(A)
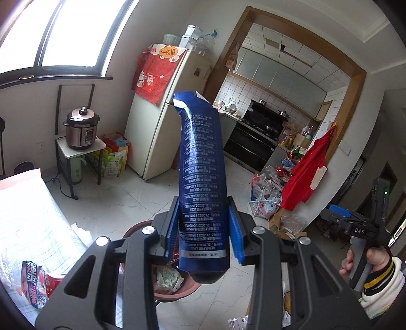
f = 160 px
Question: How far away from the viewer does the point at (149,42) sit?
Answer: roughly 1.19 meters

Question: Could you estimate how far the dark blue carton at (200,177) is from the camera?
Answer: roughly 0.11 meters

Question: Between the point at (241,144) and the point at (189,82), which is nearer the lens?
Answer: the point at (189,82)

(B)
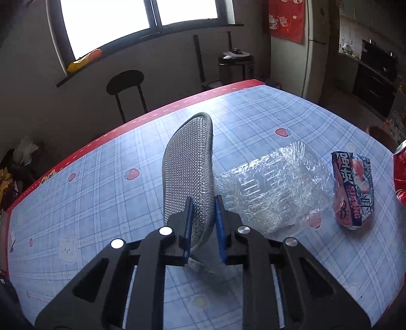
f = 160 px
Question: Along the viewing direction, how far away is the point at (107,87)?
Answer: roughly 0.74 meters

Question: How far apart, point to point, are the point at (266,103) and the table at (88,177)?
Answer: roughly 0.42 meters

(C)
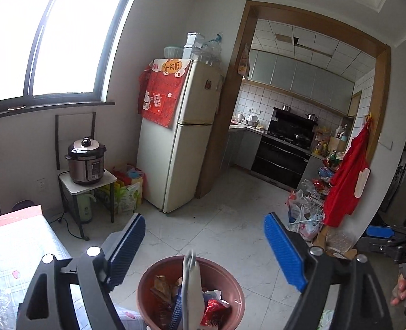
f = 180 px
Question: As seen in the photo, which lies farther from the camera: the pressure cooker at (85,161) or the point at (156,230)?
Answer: the point at (156,230)

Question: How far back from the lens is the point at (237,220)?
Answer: roughly 1.84 meters

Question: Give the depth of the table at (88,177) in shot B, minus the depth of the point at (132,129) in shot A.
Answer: -1.24 meters

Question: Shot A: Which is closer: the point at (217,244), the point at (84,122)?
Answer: the point at (217,244)

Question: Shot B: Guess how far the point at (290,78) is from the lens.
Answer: roughly 1.20 meters

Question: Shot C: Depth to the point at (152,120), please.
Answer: roughly 1.44 meters

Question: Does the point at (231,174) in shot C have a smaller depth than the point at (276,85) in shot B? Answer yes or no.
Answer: no

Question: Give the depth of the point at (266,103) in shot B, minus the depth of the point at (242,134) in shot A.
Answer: -2.67 meters

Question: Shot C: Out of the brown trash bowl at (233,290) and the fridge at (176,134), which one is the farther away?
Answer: the fridge

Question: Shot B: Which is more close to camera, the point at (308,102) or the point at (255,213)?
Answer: the point at (255,213)

